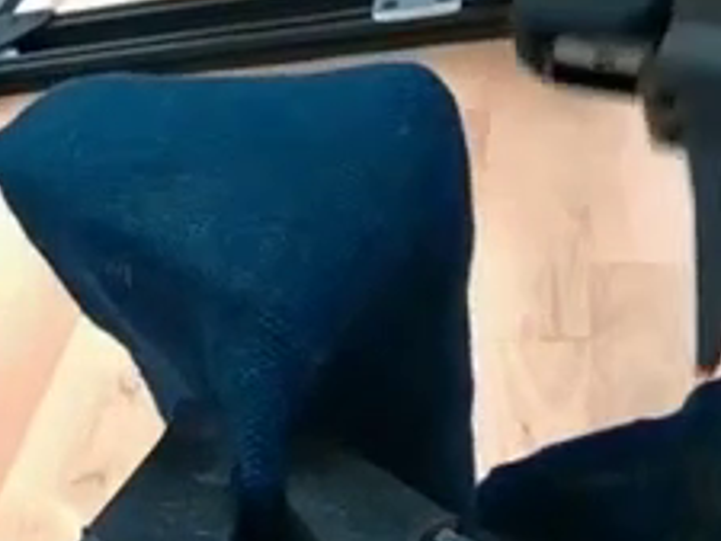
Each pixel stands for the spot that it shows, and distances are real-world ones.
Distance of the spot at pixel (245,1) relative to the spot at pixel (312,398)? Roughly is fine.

632 mm

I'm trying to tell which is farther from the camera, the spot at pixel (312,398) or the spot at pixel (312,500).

The spot at pixel (312,398)

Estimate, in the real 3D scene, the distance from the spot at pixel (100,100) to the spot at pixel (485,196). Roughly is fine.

416 mm

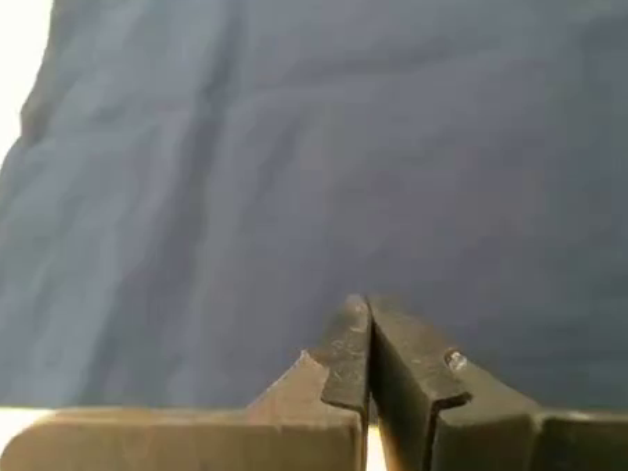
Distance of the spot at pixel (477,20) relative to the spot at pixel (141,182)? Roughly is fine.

133 mm

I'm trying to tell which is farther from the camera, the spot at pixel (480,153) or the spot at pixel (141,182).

The spot at pixel (141,182)

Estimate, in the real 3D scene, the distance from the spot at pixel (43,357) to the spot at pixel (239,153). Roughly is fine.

102 mm

